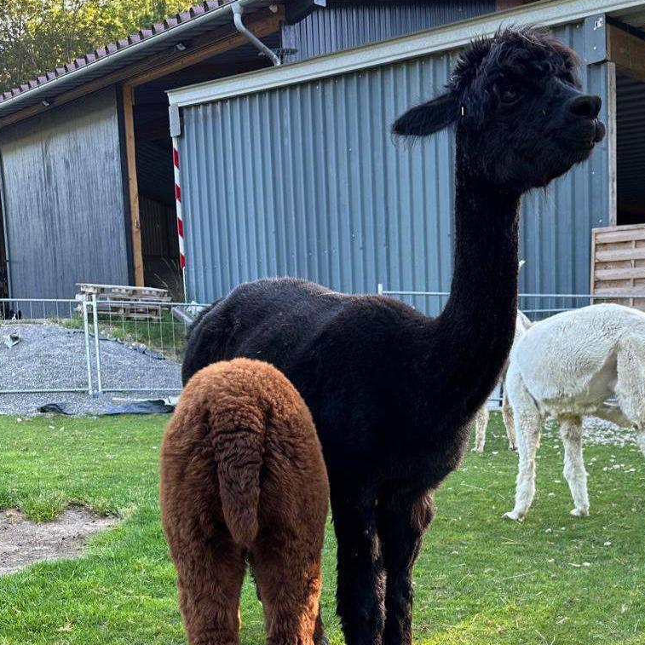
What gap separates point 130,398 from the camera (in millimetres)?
10219

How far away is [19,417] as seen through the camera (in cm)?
926

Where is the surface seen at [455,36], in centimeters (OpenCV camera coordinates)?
(176, -380, 961)

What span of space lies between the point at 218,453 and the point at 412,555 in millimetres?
1232

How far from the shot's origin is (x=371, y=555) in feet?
8.83

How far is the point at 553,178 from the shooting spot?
2.47m

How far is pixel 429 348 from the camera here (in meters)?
2.68

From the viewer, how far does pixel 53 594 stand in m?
3.78

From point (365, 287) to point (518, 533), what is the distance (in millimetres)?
6787

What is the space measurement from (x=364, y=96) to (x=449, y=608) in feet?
28.9

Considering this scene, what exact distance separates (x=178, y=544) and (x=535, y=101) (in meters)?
1.85

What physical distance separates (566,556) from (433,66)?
7.67 metres

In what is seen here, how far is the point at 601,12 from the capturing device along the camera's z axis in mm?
8563

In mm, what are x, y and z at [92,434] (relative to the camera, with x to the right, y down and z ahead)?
(-2606, 1274, 8173)

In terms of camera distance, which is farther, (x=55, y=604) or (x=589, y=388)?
(x=589, y=388)

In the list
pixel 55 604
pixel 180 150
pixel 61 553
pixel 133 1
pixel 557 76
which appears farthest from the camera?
pixel 133 1

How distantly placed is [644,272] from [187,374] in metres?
6.59

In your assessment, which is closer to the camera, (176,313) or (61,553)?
(61,553)

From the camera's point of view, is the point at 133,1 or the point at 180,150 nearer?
the point at 180,150

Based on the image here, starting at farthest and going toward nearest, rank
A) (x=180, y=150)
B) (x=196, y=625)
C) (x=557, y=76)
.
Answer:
(x=180, y=150) > (x=557, y=76) > (x=196, y=625)

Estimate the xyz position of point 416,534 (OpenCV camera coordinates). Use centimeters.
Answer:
(38, 85, 290)

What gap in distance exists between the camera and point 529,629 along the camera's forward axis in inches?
136

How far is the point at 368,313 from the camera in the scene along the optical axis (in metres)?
2.88
